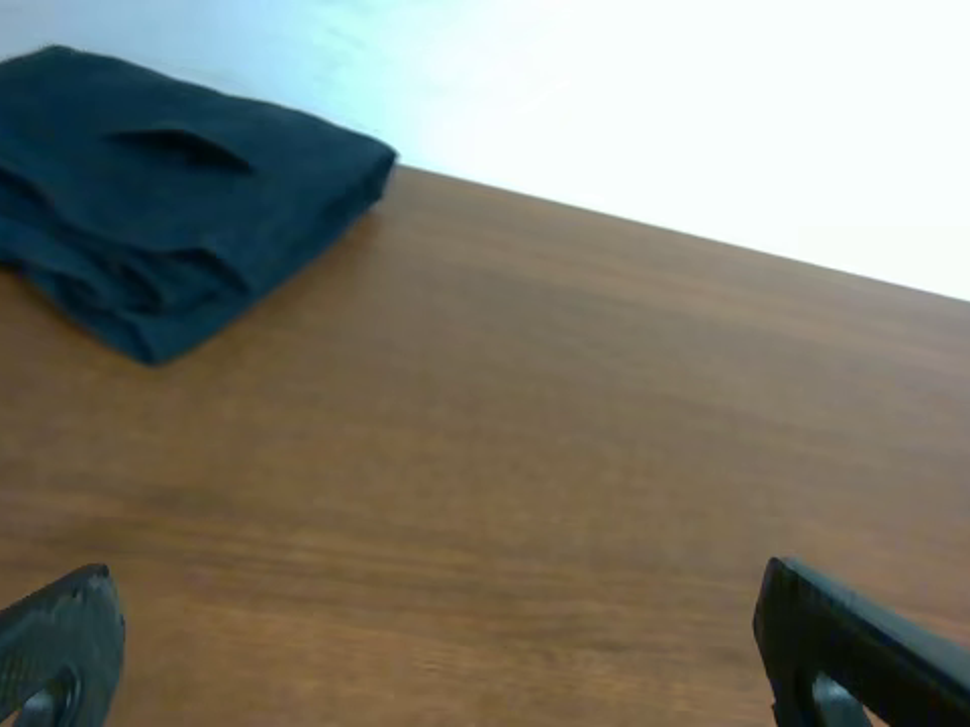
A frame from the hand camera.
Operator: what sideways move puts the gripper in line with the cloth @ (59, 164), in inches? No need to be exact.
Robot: left by 8 inches
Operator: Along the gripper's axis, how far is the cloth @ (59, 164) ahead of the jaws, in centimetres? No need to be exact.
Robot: 29 centimetres
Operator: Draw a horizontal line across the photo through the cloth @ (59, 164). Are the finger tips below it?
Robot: yes
